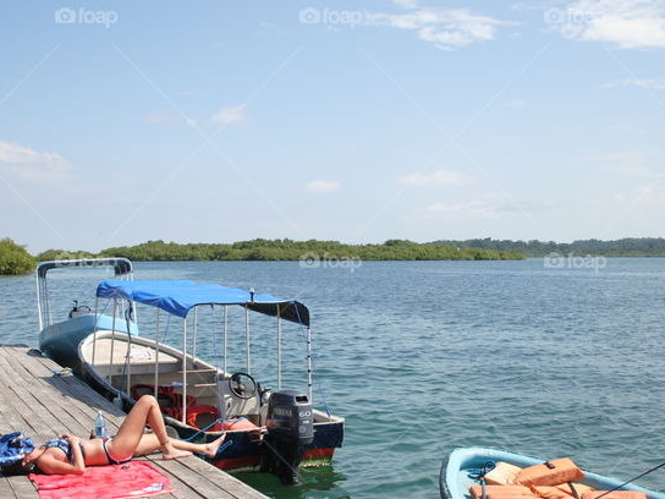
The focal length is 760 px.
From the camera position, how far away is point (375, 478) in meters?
11.6

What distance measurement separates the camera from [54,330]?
17.3 meters

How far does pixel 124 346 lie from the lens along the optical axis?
50.9 feet

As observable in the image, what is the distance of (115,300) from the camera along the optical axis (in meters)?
13.3

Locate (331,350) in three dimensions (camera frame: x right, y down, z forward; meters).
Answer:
(-0.03, 3.47, 25.90)

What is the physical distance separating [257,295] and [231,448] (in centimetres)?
230

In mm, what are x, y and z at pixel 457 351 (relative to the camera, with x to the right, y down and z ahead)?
(4306, 3540, 26232)

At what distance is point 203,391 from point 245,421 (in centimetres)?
232

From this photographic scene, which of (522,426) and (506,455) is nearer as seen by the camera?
(506,455)

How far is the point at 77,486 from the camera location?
6.34 m

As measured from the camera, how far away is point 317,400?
17696 millimetres

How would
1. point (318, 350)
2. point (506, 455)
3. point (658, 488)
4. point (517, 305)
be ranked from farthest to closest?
point (517, 305) > point (318, 350) > point (658, 488) > point (506, 455)

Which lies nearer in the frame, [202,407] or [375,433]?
[202,407]

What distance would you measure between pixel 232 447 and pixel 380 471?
2.95 metres

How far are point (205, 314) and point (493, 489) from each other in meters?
32.9

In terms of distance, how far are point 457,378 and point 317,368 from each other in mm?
3982

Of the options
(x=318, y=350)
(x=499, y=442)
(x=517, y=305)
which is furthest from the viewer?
(x=517, y=305)

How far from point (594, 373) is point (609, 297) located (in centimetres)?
3694

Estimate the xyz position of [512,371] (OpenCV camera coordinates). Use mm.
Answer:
(5303, 3605, 22458)

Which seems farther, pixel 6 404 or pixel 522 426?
pixel 522 426

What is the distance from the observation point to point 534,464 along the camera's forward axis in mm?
8491

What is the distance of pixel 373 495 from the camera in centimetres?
1082

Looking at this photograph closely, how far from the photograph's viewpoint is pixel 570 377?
71.0ft
